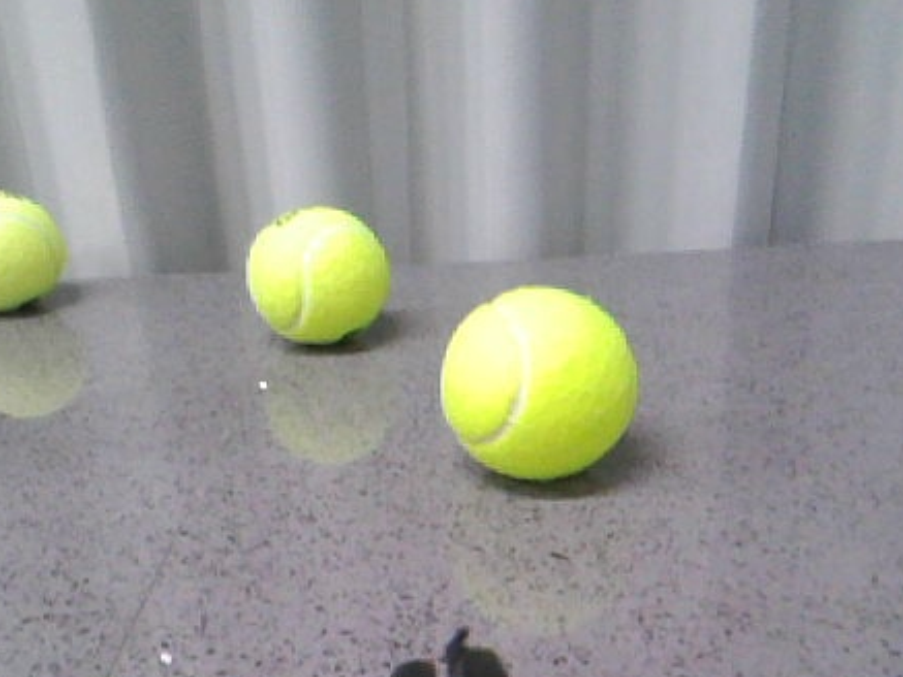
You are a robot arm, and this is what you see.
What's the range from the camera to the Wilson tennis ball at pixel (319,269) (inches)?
About 18 in.

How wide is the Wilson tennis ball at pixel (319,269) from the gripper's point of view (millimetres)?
Around 63 mm across.

